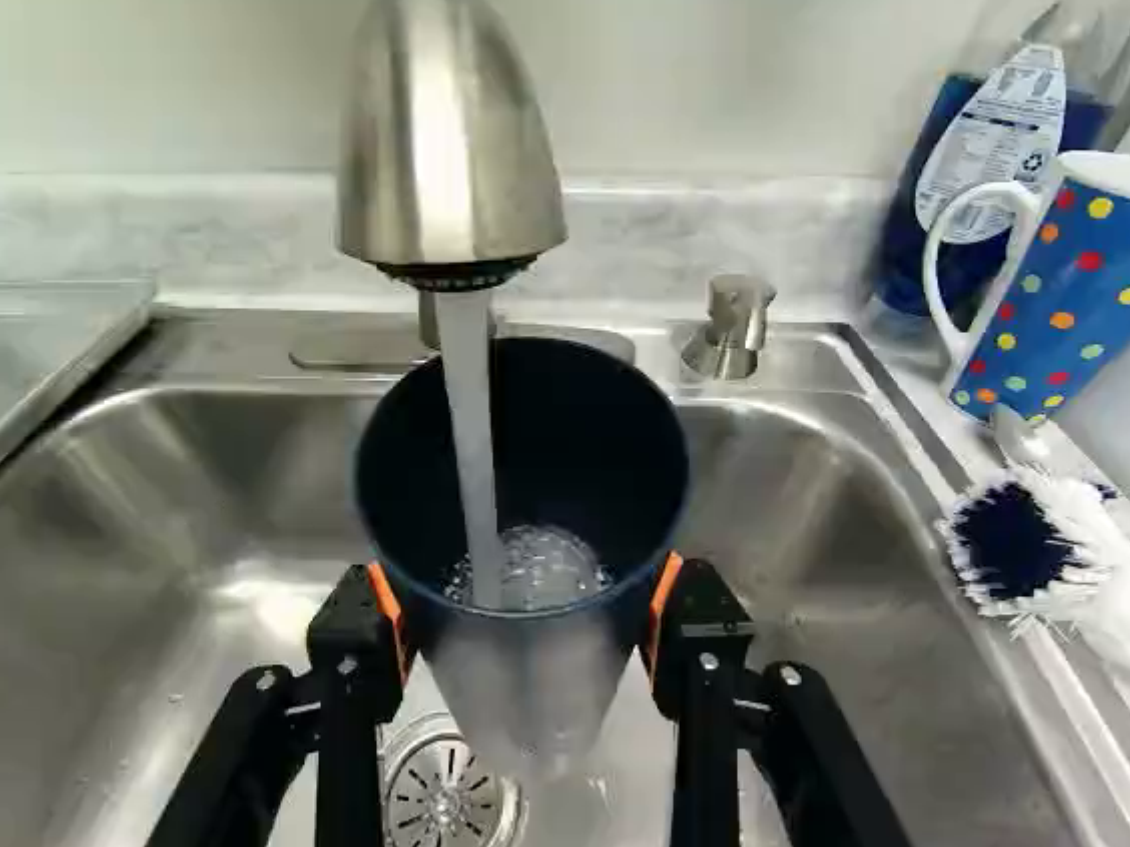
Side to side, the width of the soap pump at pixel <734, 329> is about 4.0cm.
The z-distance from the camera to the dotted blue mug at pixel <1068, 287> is 24.5cm.
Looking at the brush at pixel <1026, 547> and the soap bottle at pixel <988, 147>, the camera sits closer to the brush.
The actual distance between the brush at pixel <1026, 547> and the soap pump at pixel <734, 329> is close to 19.2cm.
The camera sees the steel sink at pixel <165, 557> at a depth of 40.0cm.
